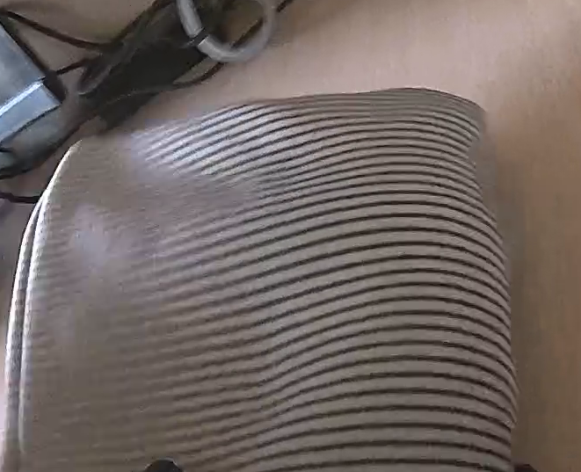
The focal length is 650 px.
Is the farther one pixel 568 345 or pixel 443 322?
pixel 568 345

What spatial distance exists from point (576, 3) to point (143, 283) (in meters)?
0.23

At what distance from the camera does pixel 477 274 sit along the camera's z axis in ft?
0.50

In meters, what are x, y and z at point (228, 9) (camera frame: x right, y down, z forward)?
(-0.040, -0.143, 0.397)

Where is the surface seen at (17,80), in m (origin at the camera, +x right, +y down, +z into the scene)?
(-0.131, -0.077, 0.292)

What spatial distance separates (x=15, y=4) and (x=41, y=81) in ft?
0.91

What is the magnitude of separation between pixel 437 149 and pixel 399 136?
0.43 inches

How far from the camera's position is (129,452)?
145mm

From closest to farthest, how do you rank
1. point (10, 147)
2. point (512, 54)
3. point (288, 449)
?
point (288, 449), point (512, 54), point (10, 147)

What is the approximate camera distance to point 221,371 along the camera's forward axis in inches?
5.96

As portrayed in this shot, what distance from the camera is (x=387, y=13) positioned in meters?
0.35

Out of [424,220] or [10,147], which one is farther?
[10,147]

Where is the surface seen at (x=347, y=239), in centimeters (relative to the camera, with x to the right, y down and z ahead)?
(1.4, 0.1, 16.0)

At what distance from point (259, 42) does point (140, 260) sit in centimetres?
26.6

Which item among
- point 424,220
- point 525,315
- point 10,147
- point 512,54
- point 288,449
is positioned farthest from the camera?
point 10,147

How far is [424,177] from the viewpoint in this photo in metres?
0.17

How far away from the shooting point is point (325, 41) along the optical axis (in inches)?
14.56

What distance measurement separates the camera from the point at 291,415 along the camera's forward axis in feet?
0.45

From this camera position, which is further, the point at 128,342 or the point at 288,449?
the point at 128,342

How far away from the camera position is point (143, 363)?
0.16 m

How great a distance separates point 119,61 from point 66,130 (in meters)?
0.10

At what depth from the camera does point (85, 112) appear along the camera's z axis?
500 mm

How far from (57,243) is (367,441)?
0.11 meters
